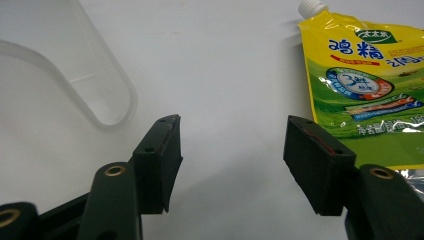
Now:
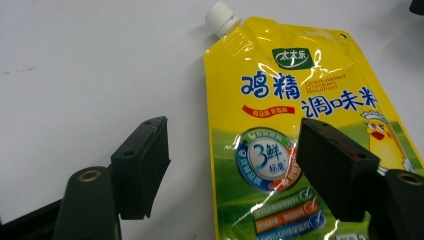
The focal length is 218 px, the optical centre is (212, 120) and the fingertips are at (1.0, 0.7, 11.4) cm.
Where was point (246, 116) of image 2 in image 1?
[333, 60]
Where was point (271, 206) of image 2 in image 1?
[363, 105]
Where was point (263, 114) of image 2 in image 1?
[349, 62]
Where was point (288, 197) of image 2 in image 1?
[380, 100]
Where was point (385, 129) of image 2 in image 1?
out of view
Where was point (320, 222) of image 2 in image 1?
[418, 105]
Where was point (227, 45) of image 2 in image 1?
[316, 21]
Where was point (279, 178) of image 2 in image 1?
[369, 93]
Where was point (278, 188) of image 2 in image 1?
[369, 98]
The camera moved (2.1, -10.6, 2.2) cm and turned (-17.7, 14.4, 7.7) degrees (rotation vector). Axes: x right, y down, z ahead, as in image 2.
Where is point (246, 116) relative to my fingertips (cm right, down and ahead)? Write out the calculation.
Same point in image 1: (333, 60)
Lens distortion: small
Corrected for the turn = (333, 60) rotated by (17.7, -14.4, -7.7) degrees = (267, -25)
Shift in y = -25 - 116 = -141 px
Pixels from centre = -25 - 120 = -145 px
Depth = (focal length * move down - pixels from centre * move ahead) / shift = (218 * (-10.6) - (-145) * 2.2) / (-141) = (-2310.8 - (-319)) / (-141) = -1991.8 / (-141) = 14.1 cm
Right of the camera = (x - centre x) * depth / focal length = (246 - 212) * 14.1 / 218 = 2.2 cm
Down from the camera = (y - centre y) * depth / focal length = (116 - 120) * 14.1 / 218 = -0.3 cm
From the fingertips = (right, down, depth) - fingertips = (2.2, -0.3, 14.1) - (1.0, 0.7, 11.4) = (1.2, -1.0, 2.7) cm
Would the fingertips close on that exact spot? no
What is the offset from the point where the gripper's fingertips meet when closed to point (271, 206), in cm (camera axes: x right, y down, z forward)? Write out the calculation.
Same point in image 1: (363, 105)
Lens distortion: small
Corrected for the turn = (363, 105) rotated by (17.7, -14.4, -7.7) degrees = (293, 24)
Shift in y = 24 - 206 = -182 px
Pixels from centre = 24 - 120 = -96 px
Depth = (focal length * move down - pixels from centre * move ahead) / shift = (218 * (-10.6) - (-96) * 2.2) / (-182) = (-2310.8 - (-211.2)) / (-182) = -2099.6 / (-182) = 11.5 cm
Right of the camera = (x - centre x) * depth / focal length = (271 - 212) * 11.5 / 218 = 3.1 cm
Down from the camera = (y - centre y) * depth / focal length = (206 - 120) * 11.5 / 218 = 4.5 cm
From the fingertips = (right, down, depth) - fingertips = (3.1, 4.5, 11.5) - (1.0, 0.7, 11.4) = (2.1, 3.8, 0.1) cm
Would the fingertips close on that exact spot? no
